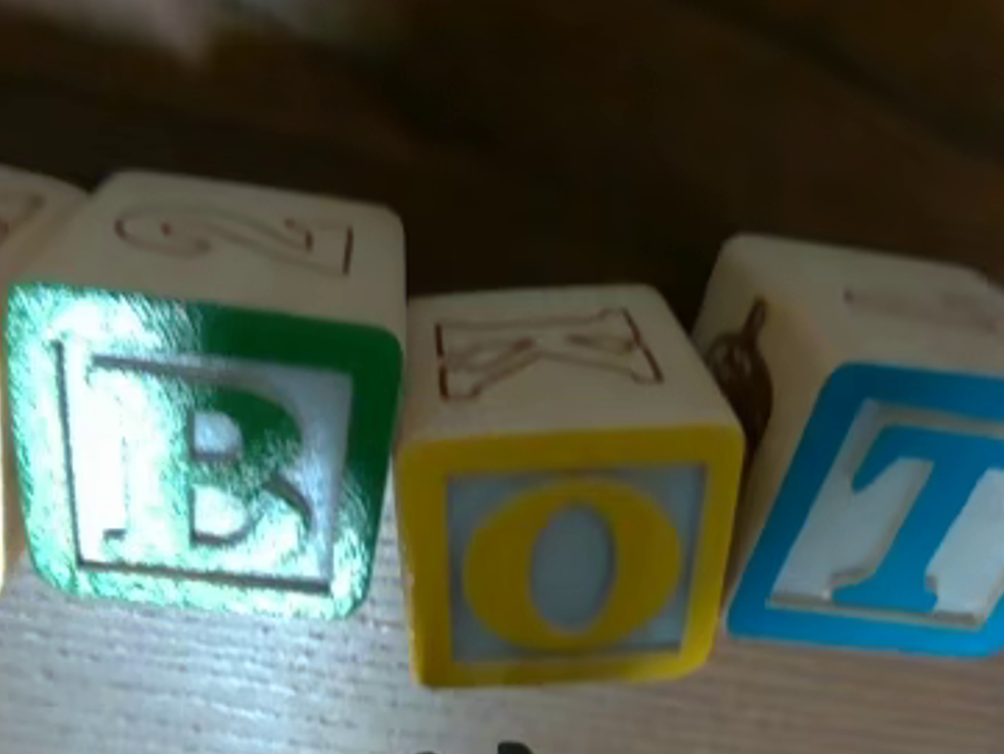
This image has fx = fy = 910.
Q: Assuming the camera doesn't move, which way should the green block at (x=204, y=413) be pushed sideways so it sits in the horizontal centre of the image?
A: right
Q: Quick check: is the green block at (x=204, y=413) less than 1 cm wide? Answer yes or no.
A: no
